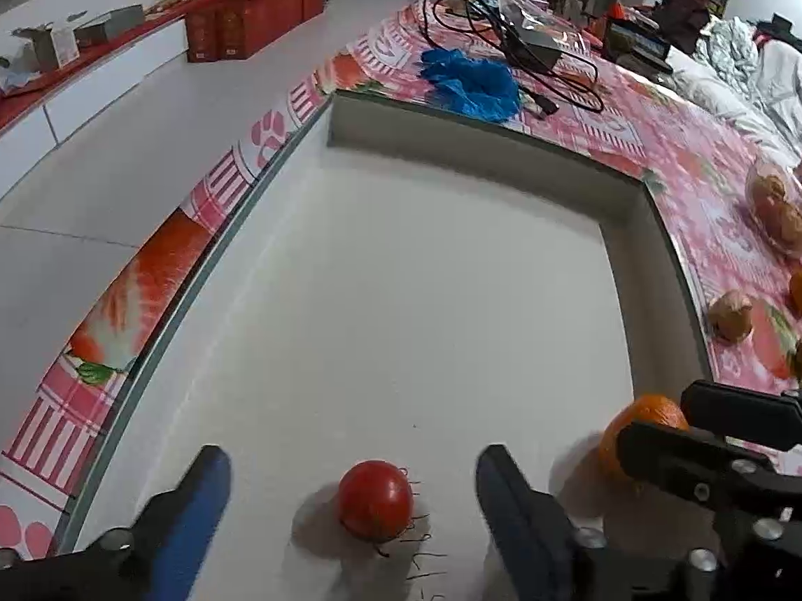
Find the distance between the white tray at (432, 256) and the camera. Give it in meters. 0.20
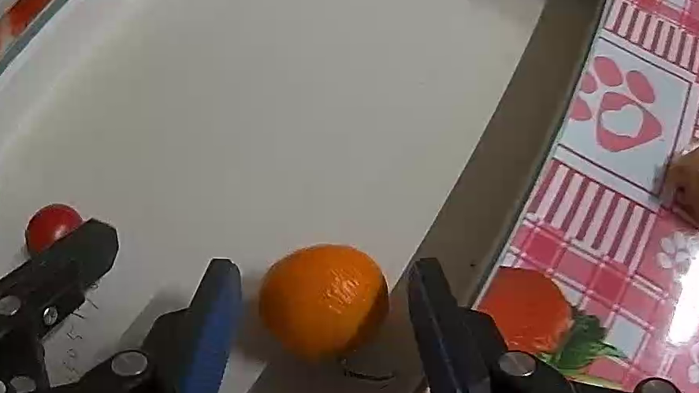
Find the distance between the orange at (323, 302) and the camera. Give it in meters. 0.12
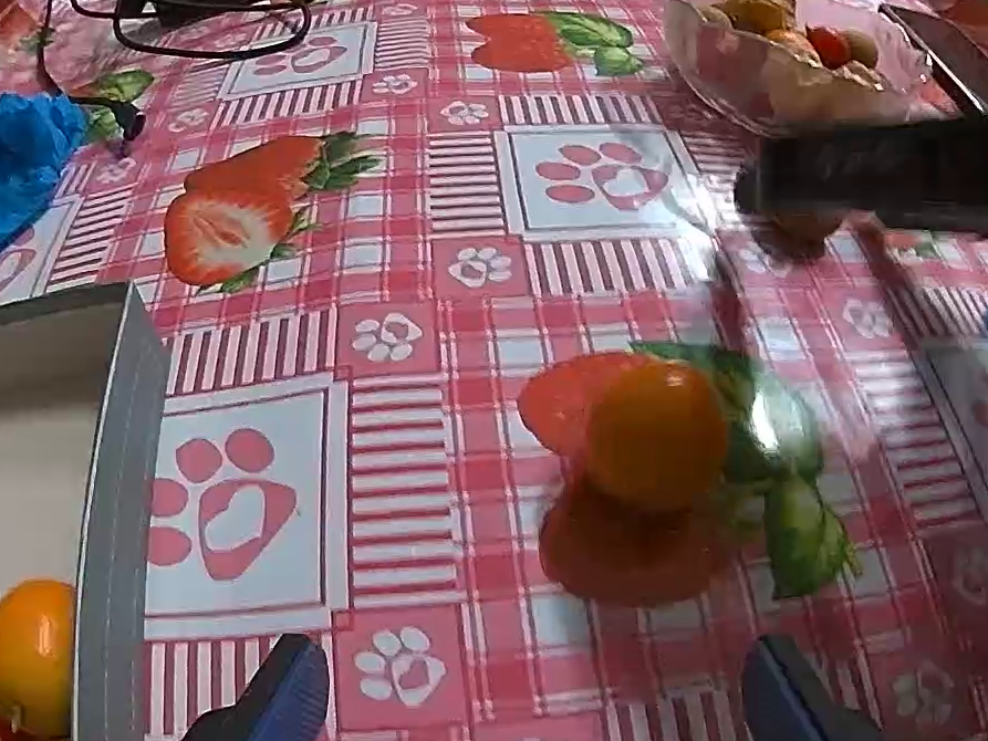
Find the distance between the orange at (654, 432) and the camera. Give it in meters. 0.14
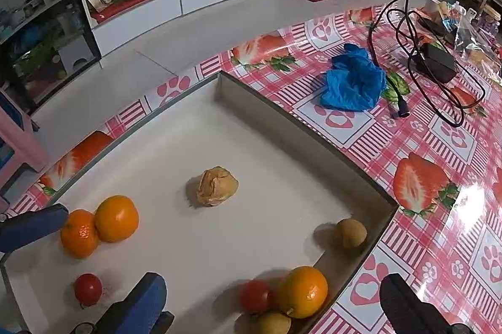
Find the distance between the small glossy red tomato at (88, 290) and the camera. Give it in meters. 0.15
